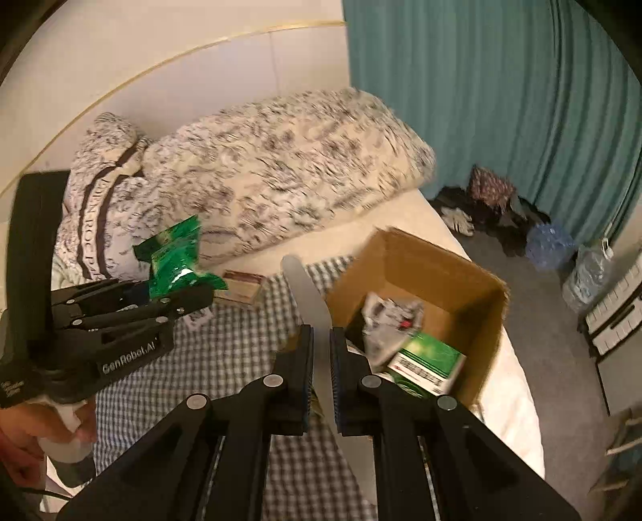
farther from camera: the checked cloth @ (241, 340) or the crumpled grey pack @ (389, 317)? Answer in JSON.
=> {"value": "checked cloth"}
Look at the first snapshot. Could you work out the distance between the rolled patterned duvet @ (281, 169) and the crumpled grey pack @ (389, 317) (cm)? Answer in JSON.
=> {"value_cm": 42.2}
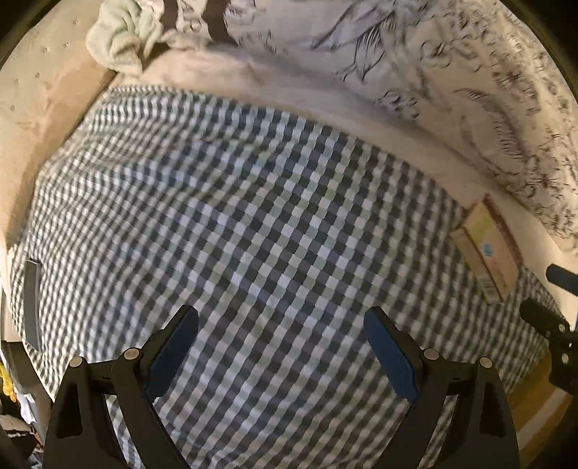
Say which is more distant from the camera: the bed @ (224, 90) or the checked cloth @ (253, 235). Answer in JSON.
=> {"value": "bed"}
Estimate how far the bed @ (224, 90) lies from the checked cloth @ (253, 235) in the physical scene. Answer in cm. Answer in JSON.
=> {"value_cm": 19.3}
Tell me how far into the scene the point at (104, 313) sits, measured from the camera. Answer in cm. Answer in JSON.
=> {"value_cm": 18.0}
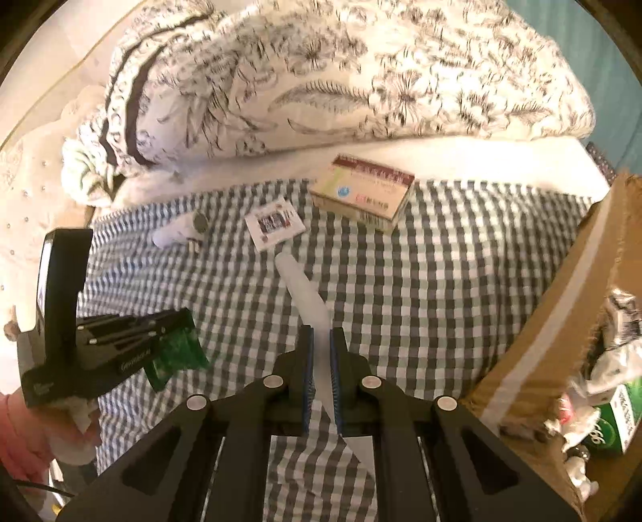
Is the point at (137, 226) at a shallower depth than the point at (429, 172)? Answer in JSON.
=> {"value": false}
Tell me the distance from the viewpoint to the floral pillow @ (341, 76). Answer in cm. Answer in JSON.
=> {"value_cm": 25.0}
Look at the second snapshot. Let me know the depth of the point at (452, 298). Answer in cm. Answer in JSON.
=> {"value_cm": 16.6}
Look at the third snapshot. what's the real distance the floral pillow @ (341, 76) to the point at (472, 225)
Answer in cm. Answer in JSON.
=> {"value_cm": 24.9}
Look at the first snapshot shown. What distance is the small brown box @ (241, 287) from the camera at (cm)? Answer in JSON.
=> {"value_cm": 49.6}
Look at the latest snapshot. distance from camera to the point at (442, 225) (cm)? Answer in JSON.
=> {"value_cm": 24.5}
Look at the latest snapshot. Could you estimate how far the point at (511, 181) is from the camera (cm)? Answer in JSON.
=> {"value_cm": 24.7}
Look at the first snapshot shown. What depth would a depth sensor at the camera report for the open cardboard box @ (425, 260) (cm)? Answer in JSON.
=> {"value_cm": 37.5}
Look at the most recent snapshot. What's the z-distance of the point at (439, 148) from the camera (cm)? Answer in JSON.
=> {"value_cm": 29.4}
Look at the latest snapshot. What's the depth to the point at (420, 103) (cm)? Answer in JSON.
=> {"value_cm": 25.9}
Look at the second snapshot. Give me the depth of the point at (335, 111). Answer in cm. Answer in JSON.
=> {"value_cm": 20.7}
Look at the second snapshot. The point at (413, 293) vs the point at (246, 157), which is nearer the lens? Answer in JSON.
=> {"value": "point at (413, 293)"}
